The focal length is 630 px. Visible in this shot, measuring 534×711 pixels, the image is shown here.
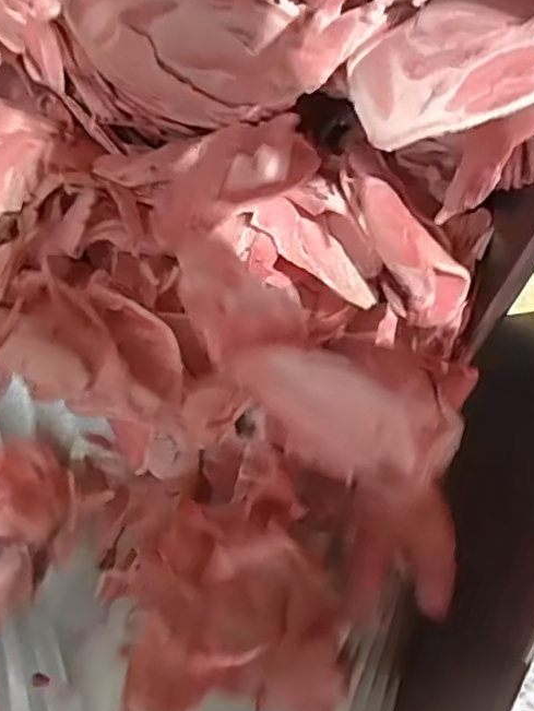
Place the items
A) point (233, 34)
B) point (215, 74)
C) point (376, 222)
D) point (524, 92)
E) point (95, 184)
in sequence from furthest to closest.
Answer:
point (95, 184), point (376, 222), point (215, 74), point (233, 34), point (524, 92)

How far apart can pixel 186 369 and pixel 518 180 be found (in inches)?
14.53

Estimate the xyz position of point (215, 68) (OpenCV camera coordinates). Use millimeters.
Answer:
(-47, -250, 566)

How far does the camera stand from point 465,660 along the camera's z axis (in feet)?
2.544

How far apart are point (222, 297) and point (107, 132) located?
261mm

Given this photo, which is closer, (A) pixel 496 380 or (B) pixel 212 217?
(B) pixel 212 217

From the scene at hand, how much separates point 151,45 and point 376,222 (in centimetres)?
26.1

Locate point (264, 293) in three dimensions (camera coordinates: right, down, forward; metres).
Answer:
(-0.003, -0.059, 0.616)

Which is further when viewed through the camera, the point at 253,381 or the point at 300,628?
the point at 300,628

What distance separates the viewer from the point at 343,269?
0.659m

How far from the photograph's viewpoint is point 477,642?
78.5cm

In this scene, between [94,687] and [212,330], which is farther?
[94,687]

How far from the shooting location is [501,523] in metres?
0.836

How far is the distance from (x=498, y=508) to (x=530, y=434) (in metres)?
0.106

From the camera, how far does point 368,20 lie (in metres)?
0.496

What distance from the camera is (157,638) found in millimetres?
729

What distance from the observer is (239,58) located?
0.553m

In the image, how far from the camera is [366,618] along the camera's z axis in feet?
2.645

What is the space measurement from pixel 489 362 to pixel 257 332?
37.5cm

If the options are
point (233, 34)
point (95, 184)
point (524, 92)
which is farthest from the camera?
point (95, 184)

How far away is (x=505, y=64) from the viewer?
0.455 metres

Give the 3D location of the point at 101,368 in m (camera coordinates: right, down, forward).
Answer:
(-0.158, 0.013, 0.583)

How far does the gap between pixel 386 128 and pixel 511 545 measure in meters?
0.589
